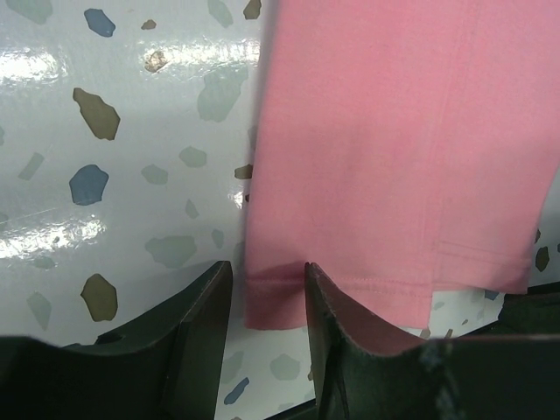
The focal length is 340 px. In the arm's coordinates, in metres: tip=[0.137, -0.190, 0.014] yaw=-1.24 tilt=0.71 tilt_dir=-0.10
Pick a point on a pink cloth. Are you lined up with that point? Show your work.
Pink cloth: pixel (407, 157)
Where the gripper would land if lowered straight down: (265, 267)
Offset right in the image: about 0.074 m
Offset up in the image: about 0.047 m
Image right, in the arm's axes = (cos(yaw), sin(yaw)) = (cos(-1.24), sin(-1.24)) = (0.325, -0.946)
Image up, in the arm's axes = (-sin(yaw), cos(yaw)) = (0.946, 0.325)
Move = offset right * image right + offset up * image up = 0.074 * (0.325, -0.946) + 0.047 * (0.946, 0.325) = (0.069, -0.055) m
New position = tip + move = (0.137, -0.190) + (0.069, -0.055) = (0.206, -0.245) m
Length of the move = sqrt(0.069^2 + (-0.055)^2) = 0.088 m
Lined up (within 0.02 m)? 0.088 >= 0.02, so no
